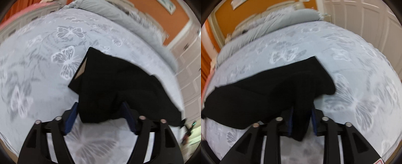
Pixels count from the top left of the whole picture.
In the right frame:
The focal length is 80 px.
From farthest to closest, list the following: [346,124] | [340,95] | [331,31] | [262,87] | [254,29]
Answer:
[254,29] → [331,31] → [262,87] → [340,95] → [346,124]

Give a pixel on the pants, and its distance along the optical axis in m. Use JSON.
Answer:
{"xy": [263, 93], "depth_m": 0.171}

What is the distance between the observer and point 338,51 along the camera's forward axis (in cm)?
22.1

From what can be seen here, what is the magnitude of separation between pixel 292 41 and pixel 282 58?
13.8 centimetres

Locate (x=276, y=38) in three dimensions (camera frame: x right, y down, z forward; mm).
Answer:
(-164, -295, 421)

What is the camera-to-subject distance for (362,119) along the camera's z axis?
0.339 feet

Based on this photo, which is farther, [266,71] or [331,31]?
[331,31]

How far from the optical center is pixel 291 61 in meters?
0.232

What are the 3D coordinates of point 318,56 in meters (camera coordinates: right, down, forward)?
(0.050, -0.085, 0.221)

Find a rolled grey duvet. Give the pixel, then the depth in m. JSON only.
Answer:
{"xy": [279, 22], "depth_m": 0.567}

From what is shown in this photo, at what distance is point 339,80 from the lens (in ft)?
0.528

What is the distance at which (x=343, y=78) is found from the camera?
16.3 cm

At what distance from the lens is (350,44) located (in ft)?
0.793

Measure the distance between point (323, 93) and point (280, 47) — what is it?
0.926 ft

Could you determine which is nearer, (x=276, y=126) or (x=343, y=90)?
(x=276, y=126)

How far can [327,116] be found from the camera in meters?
0.126

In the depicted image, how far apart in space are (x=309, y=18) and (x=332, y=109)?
2.681 feet

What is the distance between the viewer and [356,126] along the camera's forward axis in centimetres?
9.9

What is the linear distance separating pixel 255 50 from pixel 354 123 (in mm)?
565
